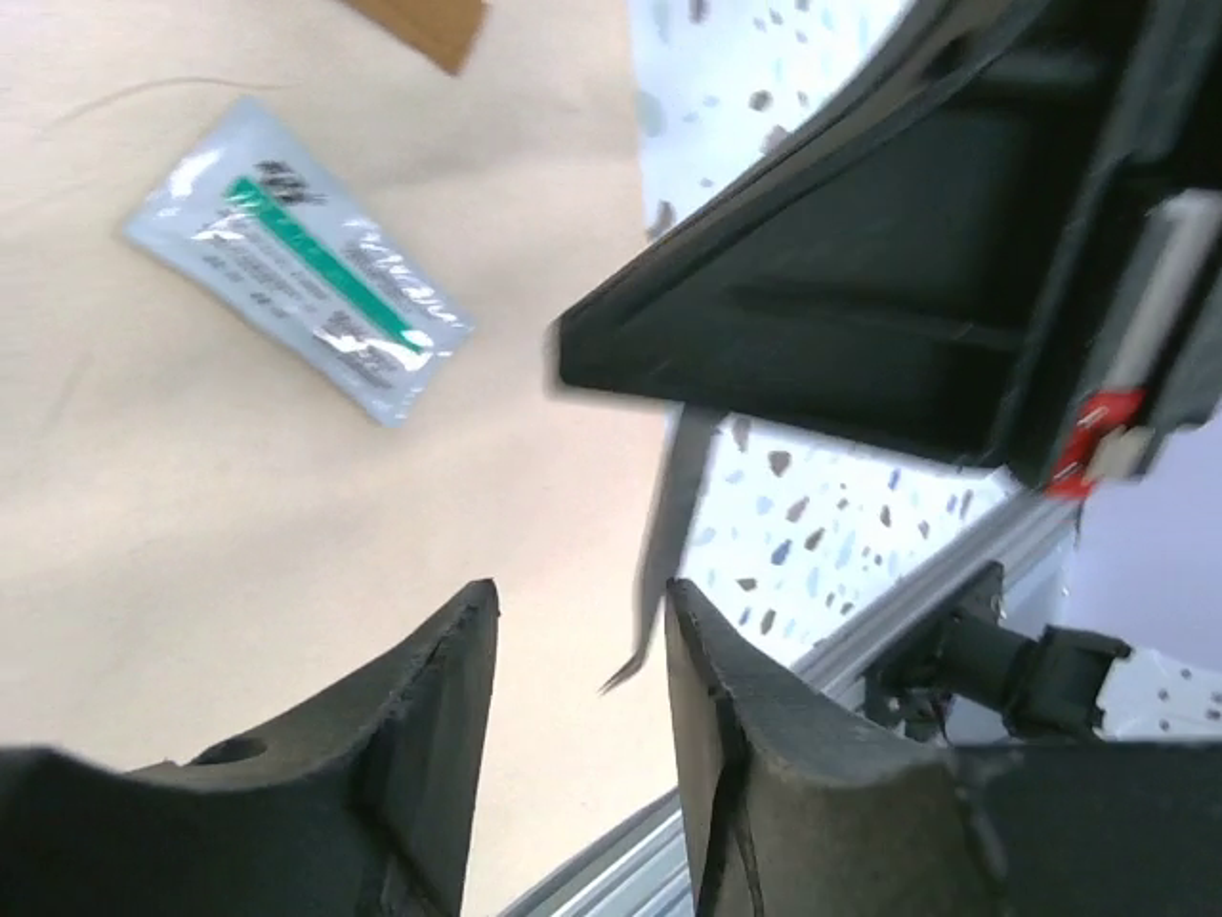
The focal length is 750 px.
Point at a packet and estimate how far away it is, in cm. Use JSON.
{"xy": [249, 214], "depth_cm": 20.2}
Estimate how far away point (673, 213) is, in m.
0.32
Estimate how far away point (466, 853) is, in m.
0.12
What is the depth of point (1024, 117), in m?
0.11
